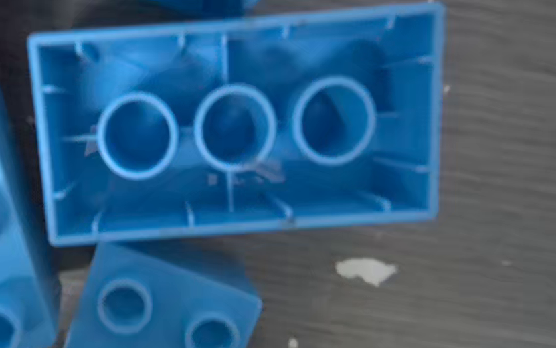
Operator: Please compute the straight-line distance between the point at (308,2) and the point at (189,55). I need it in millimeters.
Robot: 30 millimeters
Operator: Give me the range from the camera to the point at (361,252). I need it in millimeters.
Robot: 107 millimeters
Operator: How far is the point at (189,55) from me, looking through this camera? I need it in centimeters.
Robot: 7.9 centimeters
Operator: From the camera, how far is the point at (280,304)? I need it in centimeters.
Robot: 10.4 centimeters
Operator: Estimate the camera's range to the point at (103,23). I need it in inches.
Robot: 3.4 inches
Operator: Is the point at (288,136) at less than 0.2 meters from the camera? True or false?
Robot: true
